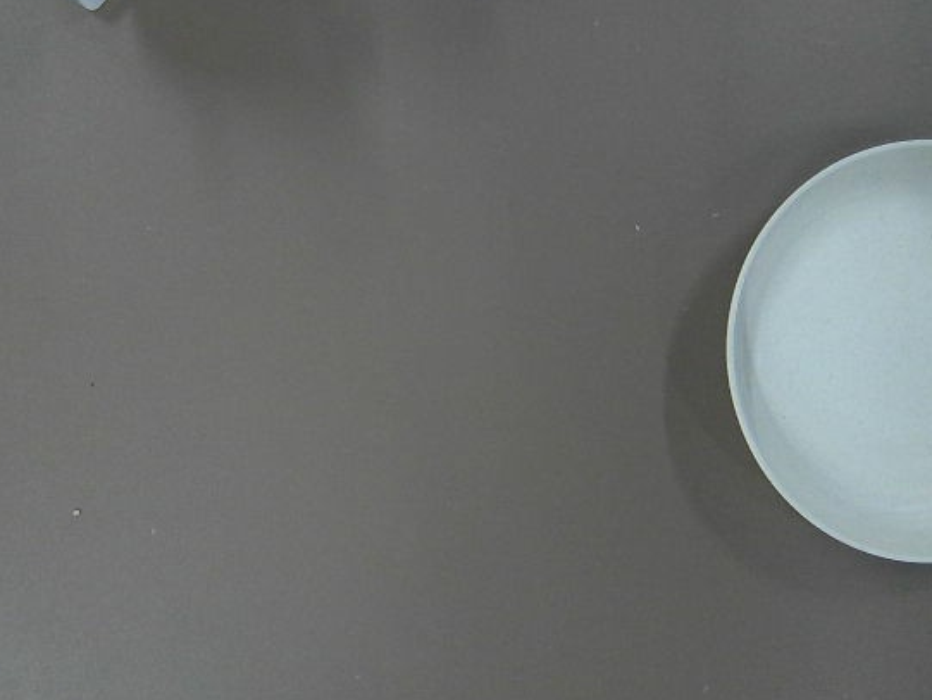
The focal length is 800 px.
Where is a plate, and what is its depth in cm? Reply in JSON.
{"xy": [860, 321], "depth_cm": 39.8}
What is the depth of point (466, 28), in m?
0.392
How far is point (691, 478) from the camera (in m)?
0.396
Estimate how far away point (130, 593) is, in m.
0.384
